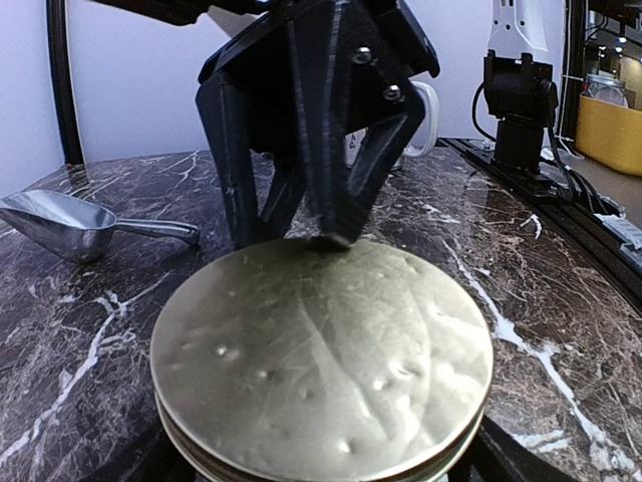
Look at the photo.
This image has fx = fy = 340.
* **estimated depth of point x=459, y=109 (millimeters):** 571
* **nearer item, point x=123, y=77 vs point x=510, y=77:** point x=510, y=77
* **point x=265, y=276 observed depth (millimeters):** 92
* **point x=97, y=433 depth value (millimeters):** 109
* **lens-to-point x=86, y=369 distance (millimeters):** 139
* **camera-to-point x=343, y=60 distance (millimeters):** 98
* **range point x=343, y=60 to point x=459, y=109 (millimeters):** 575
